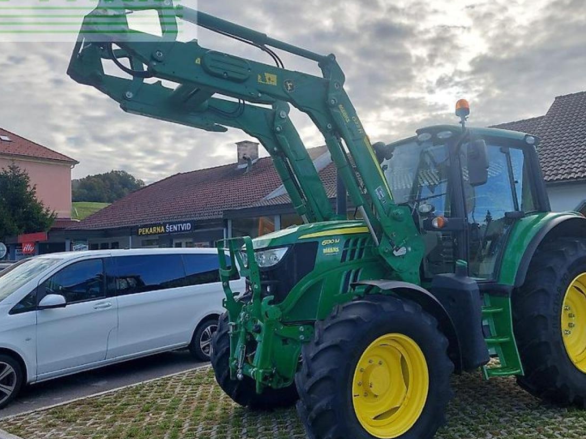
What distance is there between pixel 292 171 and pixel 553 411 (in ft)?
10.5

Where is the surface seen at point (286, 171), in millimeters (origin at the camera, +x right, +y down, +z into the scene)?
(-58, -462, 5298)

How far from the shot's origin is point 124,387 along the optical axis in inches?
259

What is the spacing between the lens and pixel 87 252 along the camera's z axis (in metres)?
7.61

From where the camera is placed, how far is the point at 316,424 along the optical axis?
11.7 feet

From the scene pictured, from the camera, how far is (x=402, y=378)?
411 cm

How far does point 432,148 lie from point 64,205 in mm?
38006

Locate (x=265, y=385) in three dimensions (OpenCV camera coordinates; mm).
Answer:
(-225, 1390, 4632)

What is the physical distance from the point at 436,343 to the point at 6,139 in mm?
39405

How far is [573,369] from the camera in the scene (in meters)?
4.79

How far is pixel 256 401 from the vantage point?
5281 millimetres

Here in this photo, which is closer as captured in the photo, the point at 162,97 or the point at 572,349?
the point at 162,97

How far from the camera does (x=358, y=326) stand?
375 centimetres

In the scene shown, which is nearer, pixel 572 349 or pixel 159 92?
pixel 159 92

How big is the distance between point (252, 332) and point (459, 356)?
169 cm

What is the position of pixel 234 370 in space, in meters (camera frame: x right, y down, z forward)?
(-0.49, 1.29, 4.72)

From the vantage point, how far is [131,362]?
8.68m

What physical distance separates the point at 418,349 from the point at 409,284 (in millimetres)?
486

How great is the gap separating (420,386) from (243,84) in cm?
265

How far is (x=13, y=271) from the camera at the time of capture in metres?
7.59
